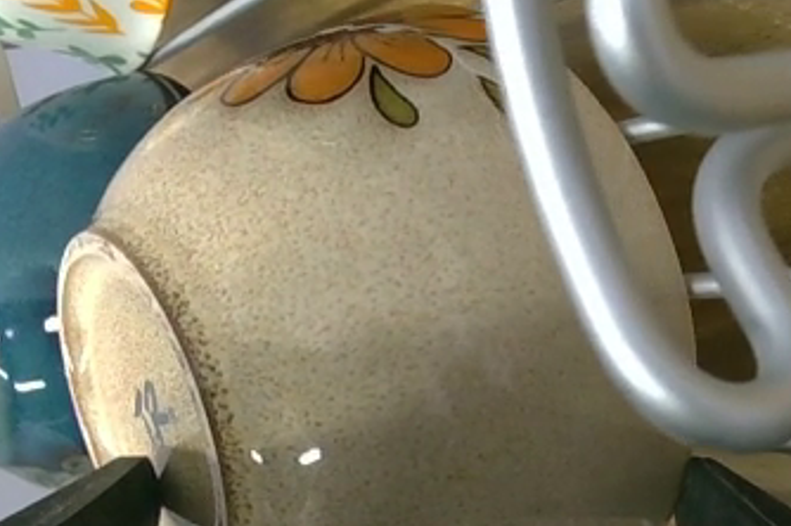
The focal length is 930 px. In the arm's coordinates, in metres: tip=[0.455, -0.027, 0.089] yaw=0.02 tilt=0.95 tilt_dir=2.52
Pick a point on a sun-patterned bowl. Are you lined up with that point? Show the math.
Sun-patterned bowl: at (318, 316)
Going straight down, the gripper lands at: (414, 478)
Offset right in the picture: about 0.004 m
Offset up in the picture: about 0.033 m
Picture right, in the arm's axes = (cos(yaw), sin(yaw)) = (cos(0.02), sin(0.02)) = (1.000, 0.020)
Picture up, in the arm's axes = (-sin(yaw), cos(yaw)) = (-0.020, 1.000)
Move = offset right * picture right + offset up * picture up = 0.004 * (1.000, 0.020) + 0.033 * (-0.020, 1.000) = (0.003, 0.033) m
Target = tip + move = (0.455, -0.027) + (0.003, 0.033) = (0.458, 0.006) m
Length of the move = sqrt(0.003^2 + 0.033^2) = 0.033 m
Lined up (within 0.02 m)? 0.033 >= 0.02, so no
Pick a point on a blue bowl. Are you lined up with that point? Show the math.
Blue bowl: at (24, 190)
Going straight down, the gripper lands at: (414, 478)
Offset right in the picture: about -0.125 m
Offset up in the picture: about 0.032 m
Picture right, in the arm's axes = (cos(yaw), sin(yaw)) = (cos(0.02), sin(0.02)) = (1.000, 0.020)
Picture up, in the arm's axes = (-sin(yaw), cos(yaw)) = (-0.020, 1.000)
Move = offset right * picture right + offset up * picture up = -0.125 * (1.000, 0.020) + 0.032 * (-0.020, 1.000) = (-0.126, 0.030) m
Target = tip + move = (0.455, -0.027) + (-0.126, 0.030) = (0.329, 0.003) m
Length of the move = sqrt((-0.126)^2 + 0.030^2) = 0.130 m
Lined up (within 0.02 m)? 0.130 >= 0.02, so no
